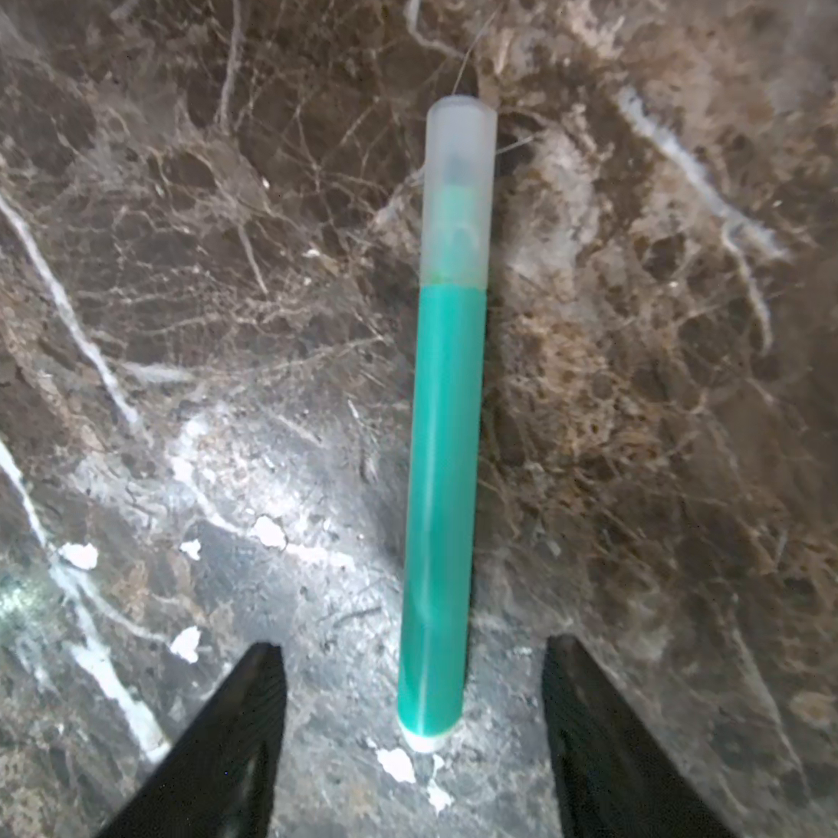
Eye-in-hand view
Operator: How much should the hand move in the plane perpendicular to the gripper's axis to point right at the green pen at (444, 435)?
Robot: 0.6 cm to the right and 2.7 cm up
Operator: how far forward must the claw go to be level with the green pen at (444, 435)
Robot: 3.3 cm
